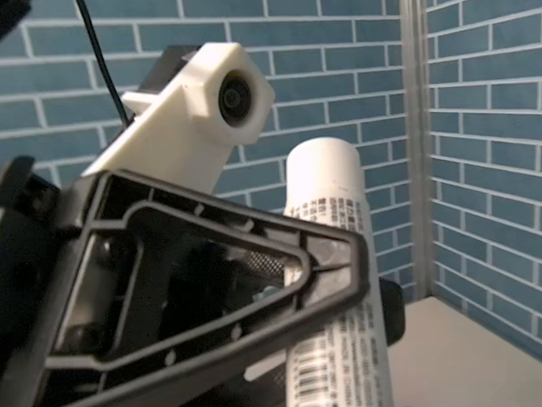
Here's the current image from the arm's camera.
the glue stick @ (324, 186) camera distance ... 4.6 inches
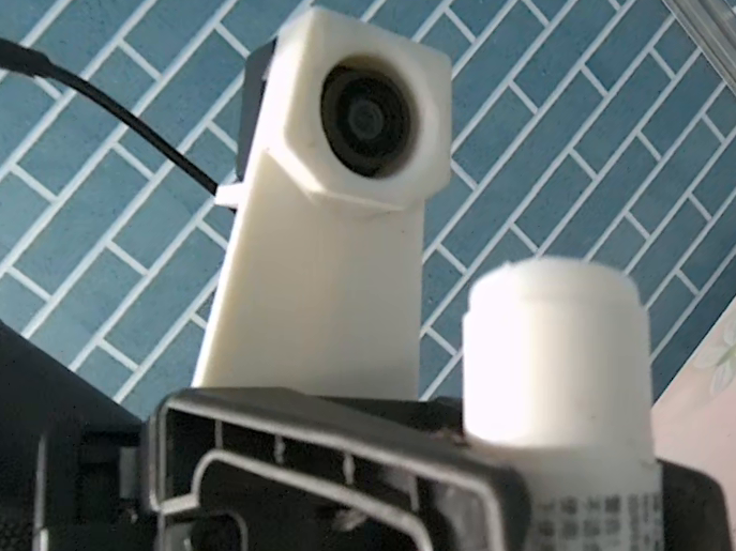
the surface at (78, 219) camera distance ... 27.3 inches
